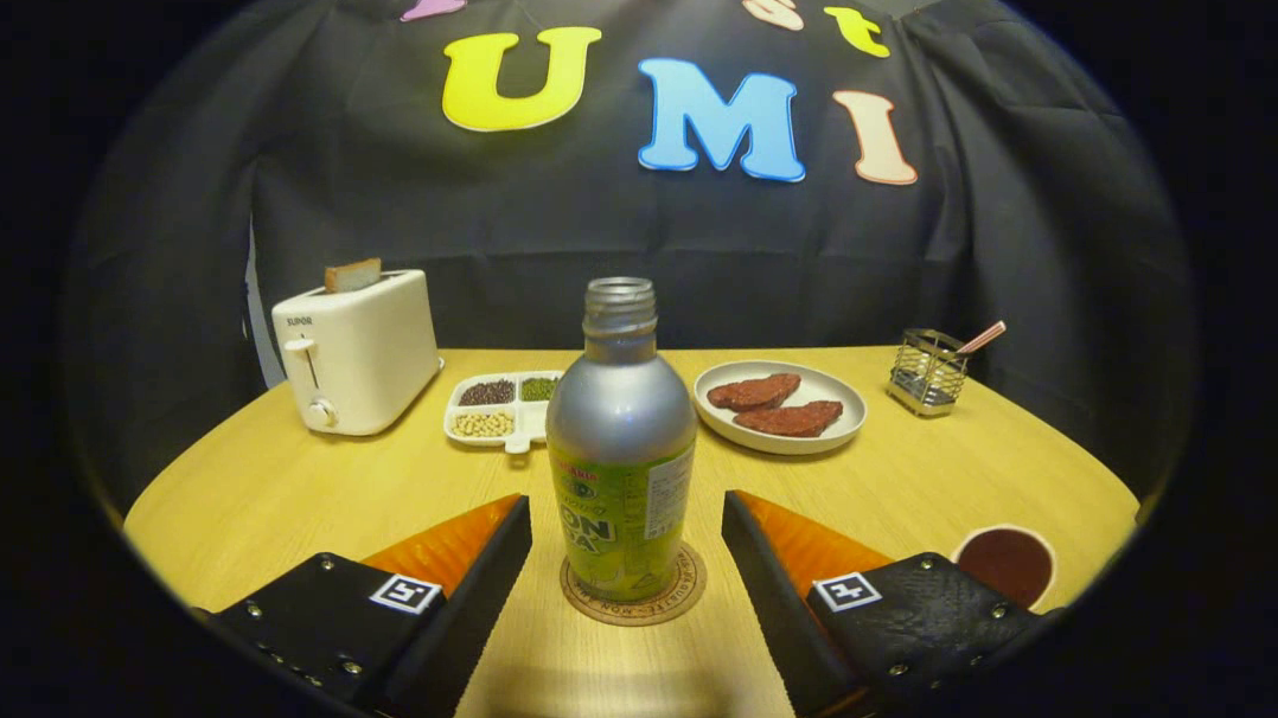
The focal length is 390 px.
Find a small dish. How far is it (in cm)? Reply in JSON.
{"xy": [822, 385], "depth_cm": 42.0}
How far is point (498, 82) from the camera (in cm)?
49.8
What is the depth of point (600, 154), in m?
0.575
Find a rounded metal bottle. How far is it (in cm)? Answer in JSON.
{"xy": [621, 421], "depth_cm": 12.5}
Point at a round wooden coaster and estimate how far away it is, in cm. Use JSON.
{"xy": [652, 610], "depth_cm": 17.1}
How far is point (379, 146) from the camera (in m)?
0.493
